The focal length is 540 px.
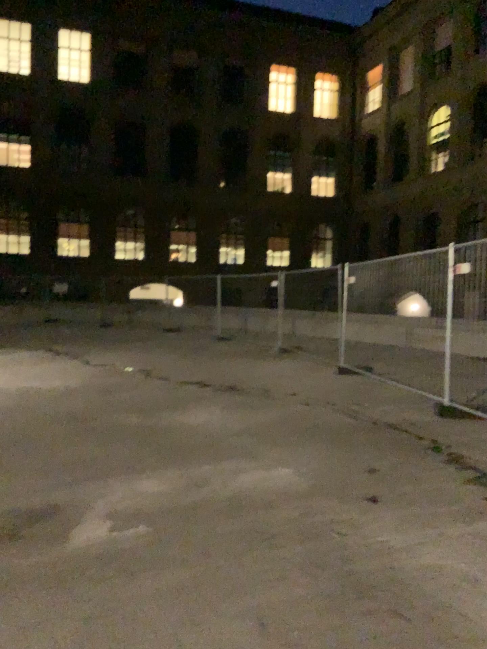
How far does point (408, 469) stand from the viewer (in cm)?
413

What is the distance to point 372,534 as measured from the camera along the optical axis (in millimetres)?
2926

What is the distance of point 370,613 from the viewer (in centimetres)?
217

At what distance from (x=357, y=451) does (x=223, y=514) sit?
1.77 meters

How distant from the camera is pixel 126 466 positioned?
4.07 m

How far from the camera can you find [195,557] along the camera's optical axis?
2635 millimetres

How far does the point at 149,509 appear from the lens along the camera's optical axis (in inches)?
128

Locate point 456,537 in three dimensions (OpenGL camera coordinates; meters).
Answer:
(1.15, -1.18, -2.93)

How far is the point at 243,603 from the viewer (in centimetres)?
224

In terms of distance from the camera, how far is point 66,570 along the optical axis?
251 centimetres

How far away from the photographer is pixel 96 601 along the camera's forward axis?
2258 mm

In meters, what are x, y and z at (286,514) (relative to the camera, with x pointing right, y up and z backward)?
(0.26, -1.16, -3.19)

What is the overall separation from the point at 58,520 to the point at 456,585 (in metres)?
2.11

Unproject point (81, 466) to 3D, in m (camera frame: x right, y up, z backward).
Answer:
(-1.21, -1.11, -4.06)
